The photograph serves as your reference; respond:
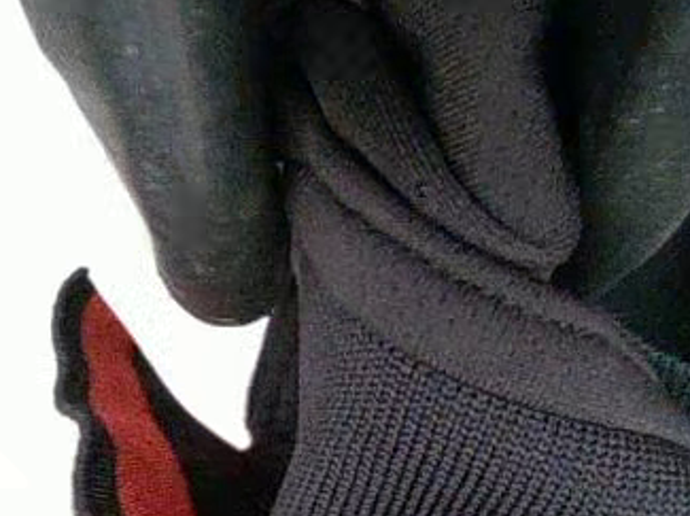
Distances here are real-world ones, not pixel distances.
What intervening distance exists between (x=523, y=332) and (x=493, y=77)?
0.81 inches

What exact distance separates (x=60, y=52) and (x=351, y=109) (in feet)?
0.07

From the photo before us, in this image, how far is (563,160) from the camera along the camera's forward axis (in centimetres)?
7.1

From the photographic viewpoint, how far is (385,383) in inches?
2.75

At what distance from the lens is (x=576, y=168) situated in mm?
72

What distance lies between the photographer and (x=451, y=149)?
6.9 cm

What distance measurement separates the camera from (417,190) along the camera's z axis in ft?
0.22

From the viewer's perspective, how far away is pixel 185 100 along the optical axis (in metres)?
0.06

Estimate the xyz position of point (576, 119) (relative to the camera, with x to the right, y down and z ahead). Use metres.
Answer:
(0.019, -0.011, 0.070)

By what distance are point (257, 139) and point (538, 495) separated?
38 mm

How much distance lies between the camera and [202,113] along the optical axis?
0.07 m

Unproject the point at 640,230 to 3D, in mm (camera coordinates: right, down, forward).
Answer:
(26, -2, 75)

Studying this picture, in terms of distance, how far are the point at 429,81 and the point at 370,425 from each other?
2.9 centimetres

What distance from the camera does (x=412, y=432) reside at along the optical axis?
0.07 m

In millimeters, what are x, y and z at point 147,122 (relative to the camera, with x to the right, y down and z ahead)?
(-15, -10, 65)

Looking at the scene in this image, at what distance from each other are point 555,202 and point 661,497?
27mm

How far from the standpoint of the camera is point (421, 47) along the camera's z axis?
69 mm
